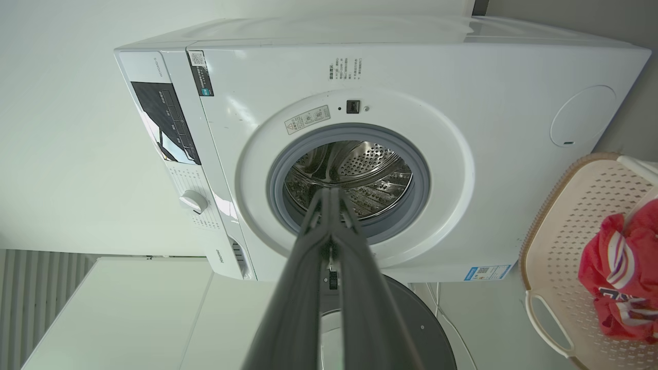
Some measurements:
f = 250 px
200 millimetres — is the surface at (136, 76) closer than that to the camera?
no
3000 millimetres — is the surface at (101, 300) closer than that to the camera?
yes
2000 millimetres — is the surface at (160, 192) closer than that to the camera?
yes
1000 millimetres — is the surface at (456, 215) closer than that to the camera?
yes
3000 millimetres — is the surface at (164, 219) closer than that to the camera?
yes
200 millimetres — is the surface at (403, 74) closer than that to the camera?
no
